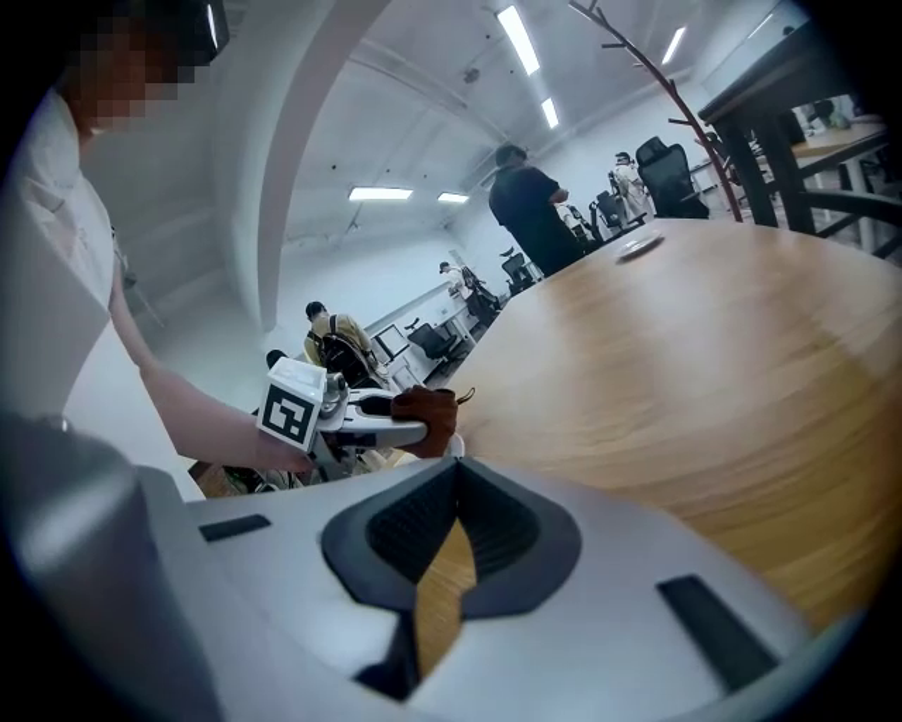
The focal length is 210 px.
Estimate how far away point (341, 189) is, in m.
2.340
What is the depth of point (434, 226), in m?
5.338
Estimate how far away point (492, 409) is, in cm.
31.6
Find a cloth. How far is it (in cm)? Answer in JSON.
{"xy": [431, 416], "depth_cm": 24.5}
